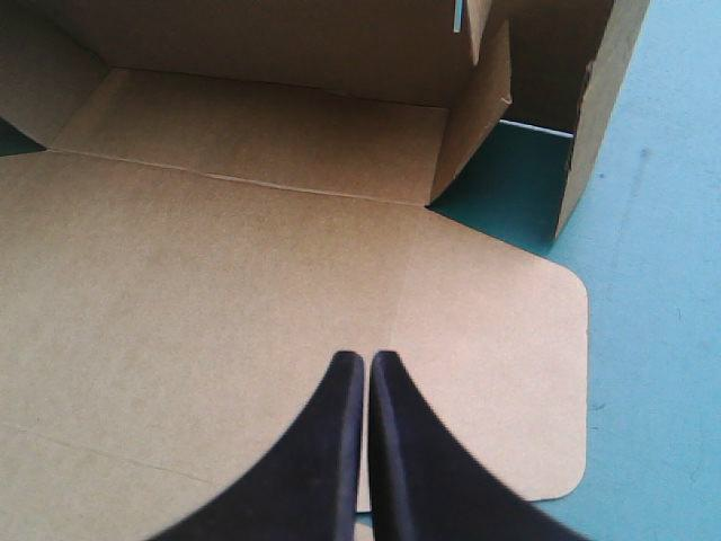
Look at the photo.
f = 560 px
- Give me the depth of pixel [313, 201]. Answer in a sentence.
- Its depth is about 35.4 cm.
- Give me the depth of pixel [633, 78]. Answer in a sentence.
- Its depth is about 41.2 cm.
- Give me the depth of pixel [106, 249]. Answer in a sentence.
- Its depth is about 33.8 cm.
- Give me the depth of pixel [26, 358]. Answer in a sentence.
- Its depth is about 29.5 cm.
